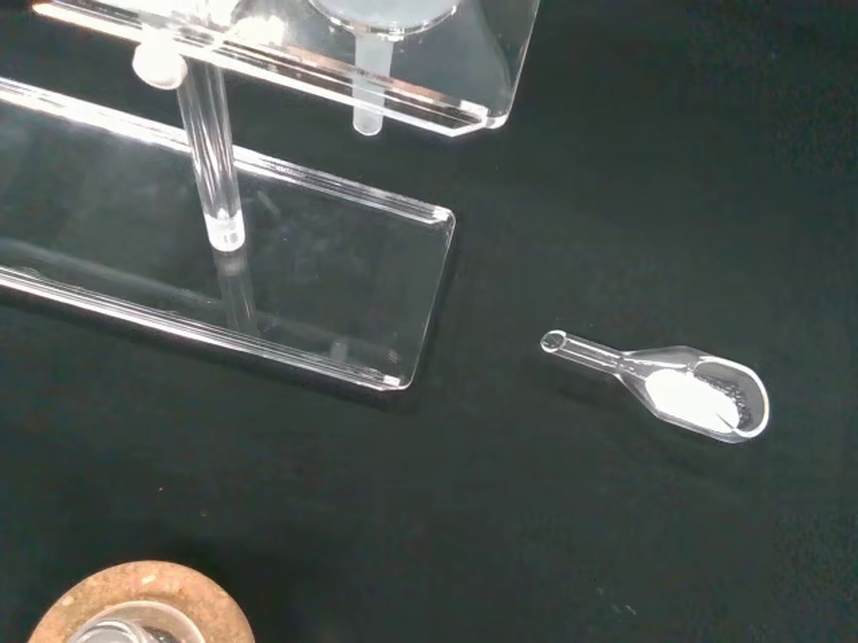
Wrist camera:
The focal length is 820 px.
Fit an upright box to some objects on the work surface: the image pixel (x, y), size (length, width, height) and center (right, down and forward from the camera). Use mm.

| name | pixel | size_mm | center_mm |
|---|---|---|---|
| glass weighing funnel | [687, 387] | [104, 31, 23] | [104, 26, 375] |

